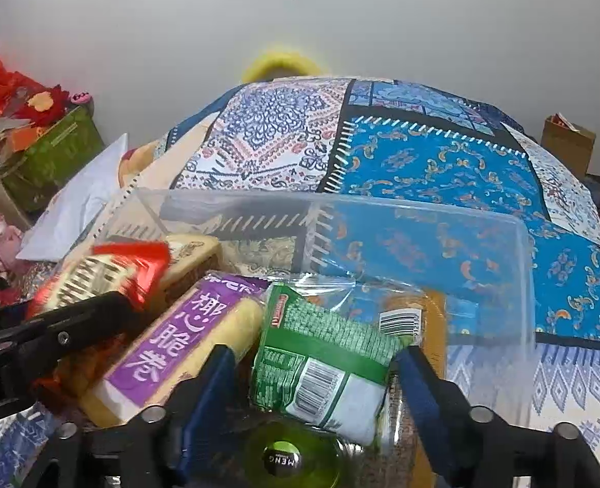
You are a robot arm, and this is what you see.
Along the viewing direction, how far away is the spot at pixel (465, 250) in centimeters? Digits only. 17.2
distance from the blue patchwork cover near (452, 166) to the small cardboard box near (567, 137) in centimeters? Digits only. 90.2
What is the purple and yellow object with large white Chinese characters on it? It is a packaged snack in a purple and yellow wrapper.
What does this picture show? It shows a robot gripper at a clear plastic bin of wrapped snacks, with a colourful patchwork cloth behind it.
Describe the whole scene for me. A clear plastic container holding several packaged snacks sits in front of a surface covered with a blue and white patterned patchwork cloth. Black gripper parts reach in from the bottom and left, around a green and white packet. Behind are a plain pale wall, a cardboard box on the right and a pile of assorted items on the left.
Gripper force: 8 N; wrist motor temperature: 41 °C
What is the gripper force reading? The gripper force reading is 8 N.
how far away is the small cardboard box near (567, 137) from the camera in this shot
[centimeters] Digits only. 73.1
